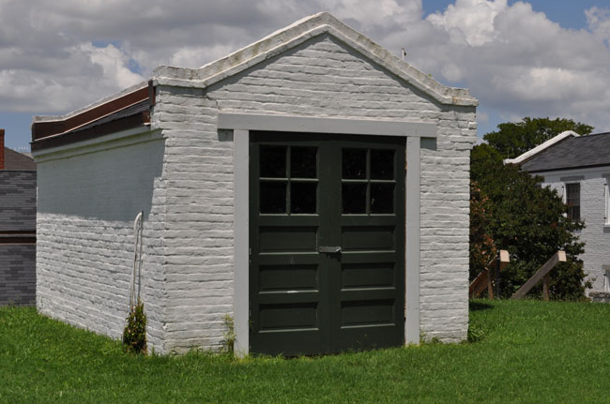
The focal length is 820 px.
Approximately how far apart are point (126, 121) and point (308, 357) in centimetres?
368

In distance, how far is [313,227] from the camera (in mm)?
9928

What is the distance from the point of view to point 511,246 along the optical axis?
71.1 feet

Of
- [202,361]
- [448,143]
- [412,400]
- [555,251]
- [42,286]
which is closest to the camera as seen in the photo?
[412,400]

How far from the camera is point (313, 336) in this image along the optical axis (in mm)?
9952

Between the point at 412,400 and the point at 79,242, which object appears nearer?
the point at 412,400

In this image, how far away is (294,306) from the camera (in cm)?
989

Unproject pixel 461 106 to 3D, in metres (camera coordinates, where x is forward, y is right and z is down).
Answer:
(10.89, 2.06, -1.26)

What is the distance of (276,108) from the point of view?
9.80 meters

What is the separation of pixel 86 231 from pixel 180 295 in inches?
134

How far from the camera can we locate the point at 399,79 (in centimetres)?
1054

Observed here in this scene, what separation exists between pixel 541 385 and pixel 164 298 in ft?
13.7

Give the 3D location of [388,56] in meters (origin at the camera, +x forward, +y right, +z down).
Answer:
(10.45, 1.06, -1.85)

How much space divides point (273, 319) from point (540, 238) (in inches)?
524

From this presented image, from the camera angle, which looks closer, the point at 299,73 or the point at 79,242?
the point at 299,73

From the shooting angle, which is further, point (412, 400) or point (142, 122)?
point (142, 122)

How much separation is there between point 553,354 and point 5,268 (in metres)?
11.7

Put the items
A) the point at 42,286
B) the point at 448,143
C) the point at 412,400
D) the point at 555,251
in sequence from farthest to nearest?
the point at 555,251, the point at 42,286, the point at 448,143, the point at 412,400

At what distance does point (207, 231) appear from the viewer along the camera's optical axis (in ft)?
31.2

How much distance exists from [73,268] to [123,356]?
11.8 feet

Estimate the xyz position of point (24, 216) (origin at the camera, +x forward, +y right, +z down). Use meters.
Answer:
(17.25, -5.98, 0.32)

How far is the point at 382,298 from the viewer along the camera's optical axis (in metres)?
10.4

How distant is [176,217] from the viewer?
9.35 metres
